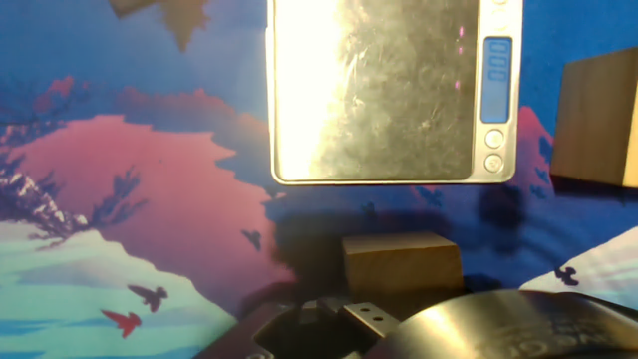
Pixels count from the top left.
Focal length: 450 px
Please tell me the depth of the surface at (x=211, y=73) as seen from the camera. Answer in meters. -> 0.230
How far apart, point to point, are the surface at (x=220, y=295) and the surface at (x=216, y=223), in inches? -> 1.5
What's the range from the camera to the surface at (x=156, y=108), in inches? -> 9.1
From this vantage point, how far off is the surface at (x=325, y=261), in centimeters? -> 24.4
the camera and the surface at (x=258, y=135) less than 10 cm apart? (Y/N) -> N
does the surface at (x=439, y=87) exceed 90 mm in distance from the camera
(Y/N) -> Y
